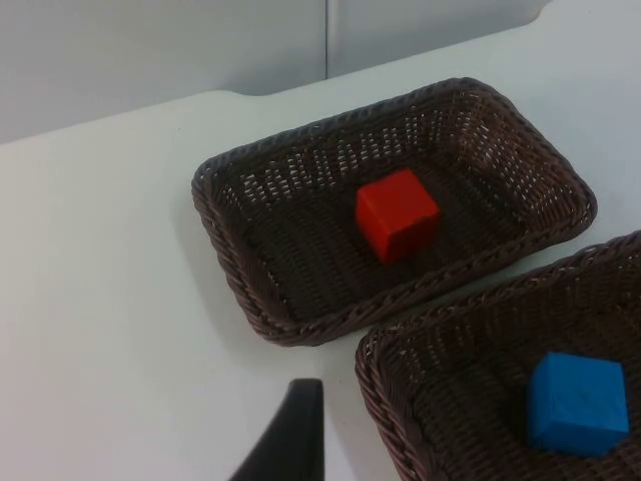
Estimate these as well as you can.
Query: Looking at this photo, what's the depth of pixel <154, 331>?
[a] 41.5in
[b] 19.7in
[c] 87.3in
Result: [b]
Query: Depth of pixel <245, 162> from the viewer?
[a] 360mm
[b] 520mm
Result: [b]
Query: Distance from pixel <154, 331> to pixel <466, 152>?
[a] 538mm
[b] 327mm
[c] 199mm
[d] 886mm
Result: [b]
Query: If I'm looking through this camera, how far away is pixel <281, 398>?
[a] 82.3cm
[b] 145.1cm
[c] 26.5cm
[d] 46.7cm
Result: [d]
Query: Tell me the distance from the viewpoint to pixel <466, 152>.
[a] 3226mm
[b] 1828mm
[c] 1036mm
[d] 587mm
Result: [d]
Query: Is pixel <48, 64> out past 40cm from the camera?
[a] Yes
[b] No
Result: [a]
